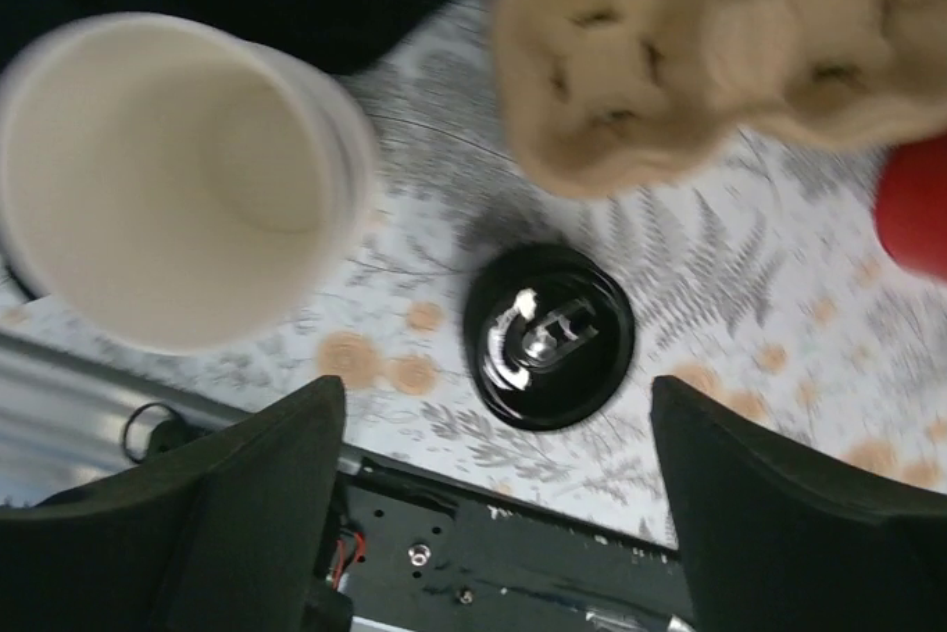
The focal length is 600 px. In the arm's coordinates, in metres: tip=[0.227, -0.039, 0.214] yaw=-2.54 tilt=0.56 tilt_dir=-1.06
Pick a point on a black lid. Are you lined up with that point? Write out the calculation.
Black lid: at (549, 313)
Going straight down, the gripper lands at: (486, 226)
Gap right in the image ≈ 0.031 m
Gap up in the image ≈ -0.035 m
Image right, in the arm's axes = (cos(yaw), sin(yaw)) = (cos(-2.54), sin(-2.54)) = (-0.824, -0.566)
Image up, in the arm's axes = (-sin(yaw), cos(yaw)) = (0.566, -0.824)
Move = gap right · image right + gap up · image up = 0.031 · (-0.824, -0.566) + (-0.035) · (0.566, -0.824) = (-0.045, 0.011) m
Goal = tip + move = (0.227, -0.039) + (-0.045, 0.011) = (0.182, -0.028) m
Length of the move = √((-0.045)² + 0.011²) = 0.046 m
Lined up (within 0.02 m)? 0.046 ≥ 0.02, so no
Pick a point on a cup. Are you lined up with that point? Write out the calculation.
Cup: at (149, 188)
Going straight down, the gripper lands at: (486, 226)
Gap right in the image ≈ -0.115 m
Gap up in the image ≈ 0.040 m
Image right, in the arm's axes = (cos(yaw), sin(yaw)) = (cos(-2.54), sin(-2.54)) = (-0.824, -0.566)
Image up, in the arm's axes = (-sin(yaw), cos(yaw)) = (0.566, -0.824)
Move = gap right · image right + gap up · image up = -0.115 · (-0.824, -0.566) + 0.040 · (0.566, -0.824) = (0.117, 0.032) m
Goal = tip + move = (0.227, -0.039) + (0.117, 0.032) = (0.344, -0.007) m
Length of the move = √(0.117² + 0.032²) = 0.121 m
Lined up (within 0.02 m)? 0.121 ≥ 0.02, so no
